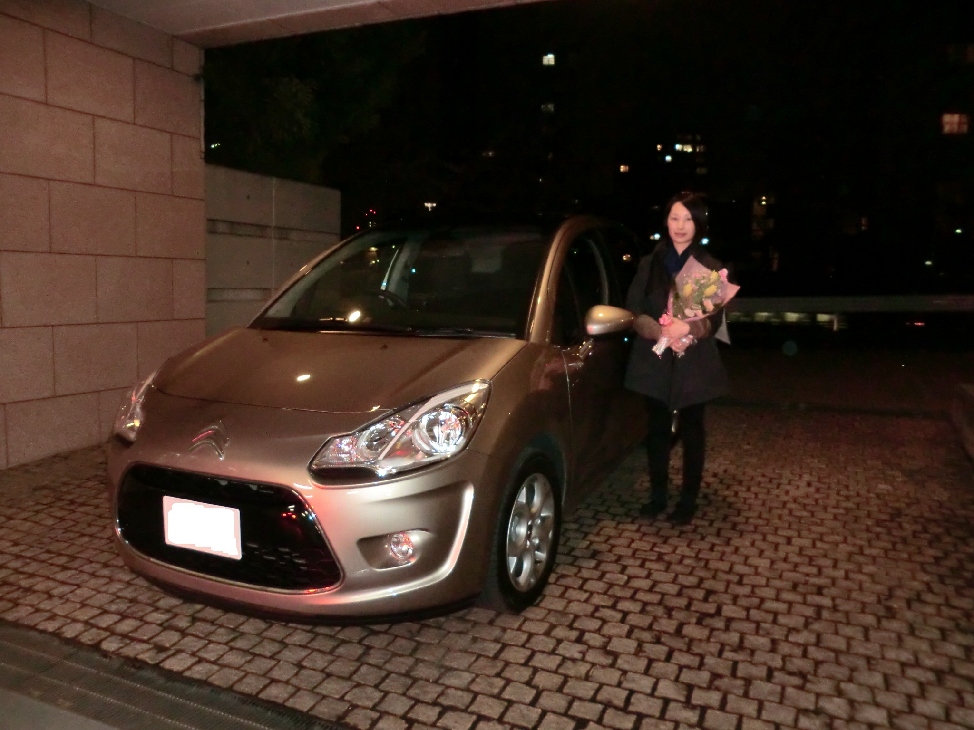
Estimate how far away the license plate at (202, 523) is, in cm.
242.9
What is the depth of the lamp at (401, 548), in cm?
234.9
